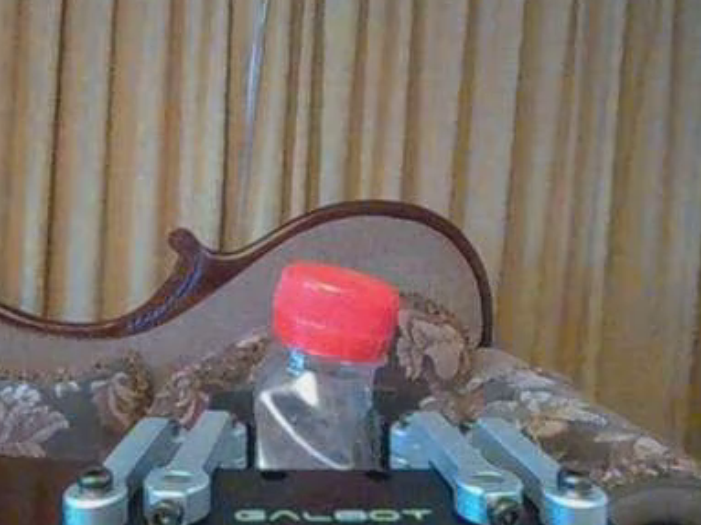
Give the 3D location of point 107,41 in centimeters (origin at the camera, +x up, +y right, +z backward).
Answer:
(72.0, -78.8, -223.4)

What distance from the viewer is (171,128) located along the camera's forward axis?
228.8 cm

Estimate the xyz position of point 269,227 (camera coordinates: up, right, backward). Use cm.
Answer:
(11.5, -26.6, -233.4)

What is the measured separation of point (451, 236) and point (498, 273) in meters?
0.639

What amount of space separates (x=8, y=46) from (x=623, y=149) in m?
2.069

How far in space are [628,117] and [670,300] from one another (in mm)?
641

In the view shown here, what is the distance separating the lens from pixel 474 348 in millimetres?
1864

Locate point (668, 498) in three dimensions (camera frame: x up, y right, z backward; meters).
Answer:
(-0.329, 0.441, -1.056)

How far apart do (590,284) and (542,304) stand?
168 mm

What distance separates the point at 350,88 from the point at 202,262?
88.2cm

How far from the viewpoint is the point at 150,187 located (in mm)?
2299

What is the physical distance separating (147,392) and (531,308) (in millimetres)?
1423

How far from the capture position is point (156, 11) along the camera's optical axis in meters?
2.251

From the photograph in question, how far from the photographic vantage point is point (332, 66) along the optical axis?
236.5 centimetres

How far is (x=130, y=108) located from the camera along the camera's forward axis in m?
2.267

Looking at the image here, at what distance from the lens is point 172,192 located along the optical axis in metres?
2.304

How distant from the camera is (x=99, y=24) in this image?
7.310 feet

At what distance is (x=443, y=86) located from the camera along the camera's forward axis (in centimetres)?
242.8
